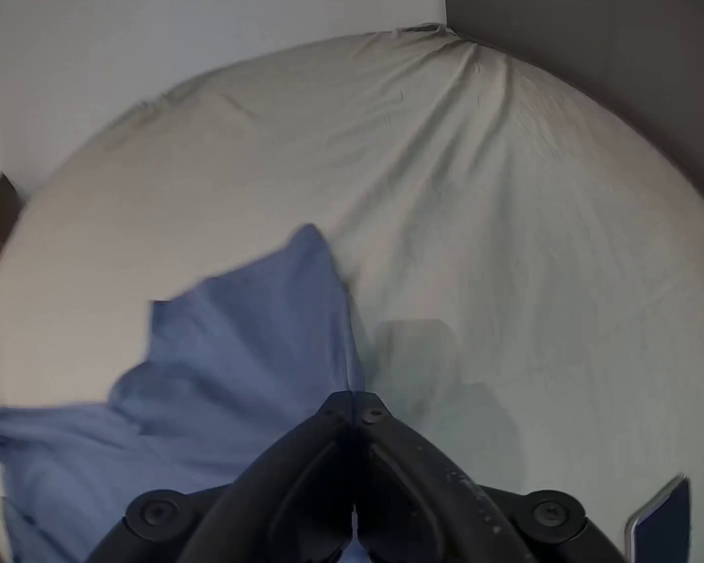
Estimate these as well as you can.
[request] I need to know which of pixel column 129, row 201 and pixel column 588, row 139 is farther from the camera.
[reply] Pixel column 129, row 201 is the more distant one.
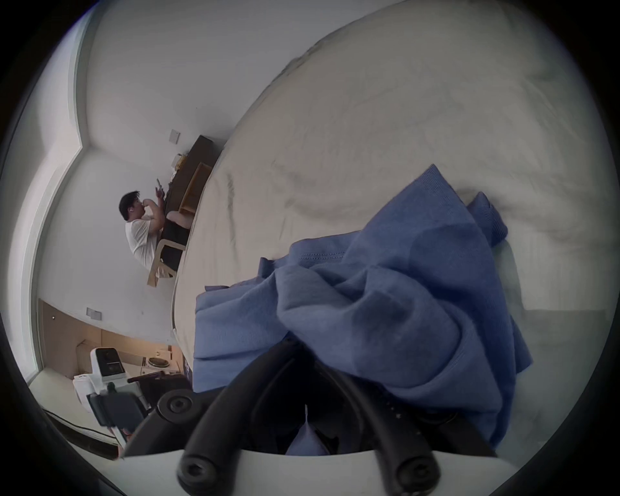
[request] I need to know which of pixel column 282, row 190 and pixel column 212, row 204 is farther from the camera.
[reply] Pixel column 212, row 204 is the more distant one.
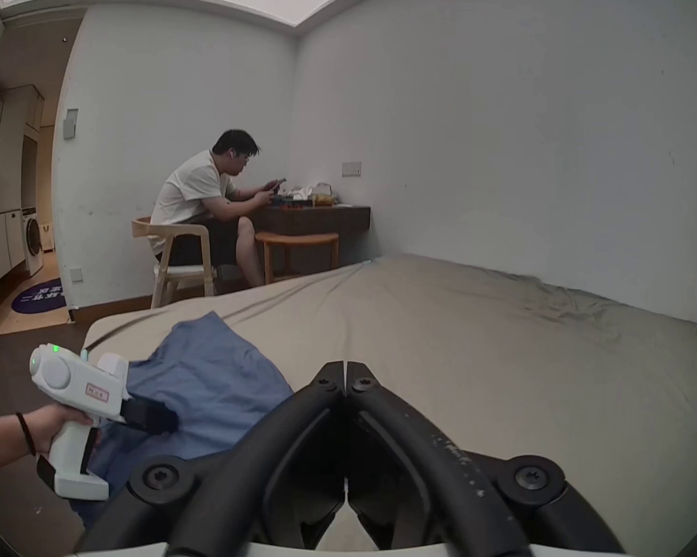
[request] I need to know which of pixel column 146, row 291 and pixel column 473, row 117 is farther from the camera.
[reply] Pixel column 146, row 291 is the more distant one.
